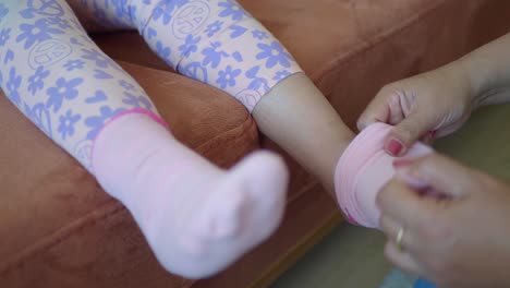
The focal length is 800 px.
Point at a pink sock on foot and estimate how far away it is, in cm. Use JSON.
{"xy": [189, 195], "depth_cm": 64.9}
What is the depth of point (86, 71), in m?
0.752
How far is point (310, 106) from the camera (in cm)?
81.4
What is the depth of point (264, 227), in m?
0.657
